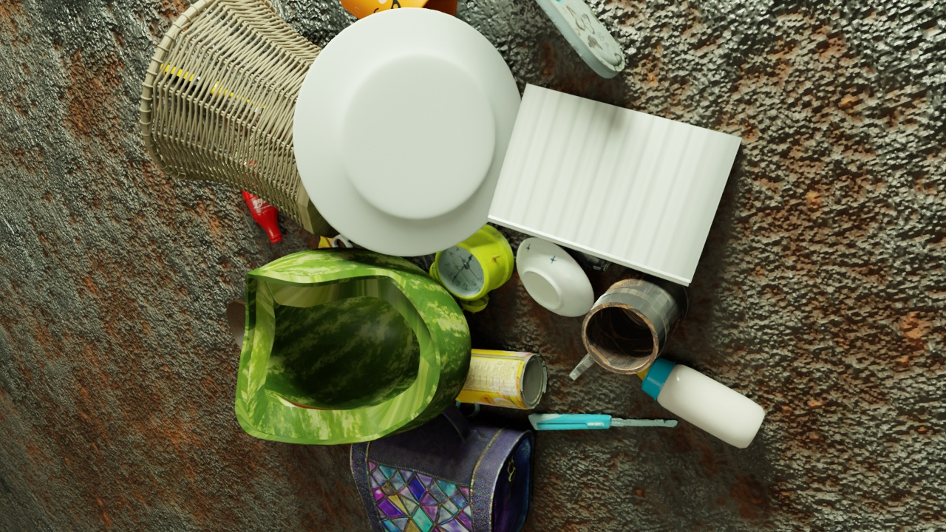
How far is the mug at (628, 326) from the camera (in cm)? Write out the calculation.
Endpoints: (641, 272), (574, 380)
Physical span ≈ 12.7 cm
Span in pixels = √((641 - 574)² + (380 - 272)²) = 127 px
Focal length ≈ 680 px
Depth = focal length × physical span / span in pixels = 680 × 12.7 / 127 = 68.0 cm
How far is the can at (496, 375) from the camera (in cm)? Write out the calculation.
Endpoints: (467, 374), (547, 383)
Physical span ≈ 9.6 cm
Span in pixels = √((547 - 467)² + (383 - 374)²) = 81 px
Depth = focal length × physical span / span in pixels = 680 × 9.6 / 81 = 80.6 cm
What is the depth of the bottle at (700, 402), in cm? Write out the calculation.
Endpoints: (638, 372), (755, 436)
Physical span ≈ 13.8 cm
Span in pixels = √((755 - 638)² + (436 - 372)²) = 133 px
Depth = focal length × physical span / span in pixels = 680 × 13.8 / 133 = 70.6 cm
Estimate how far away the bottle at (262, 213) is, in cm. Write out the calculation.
Endpoints: (243, 190), (280, 241)
Physical span ≈ 8.7 cm
Span in pixels = √((280 - 243)² + (241 - 190)²) = 63 px
Depth = focal length × physical span / span in pixels = 680 × 8.7 / 63 = 93.9 cm
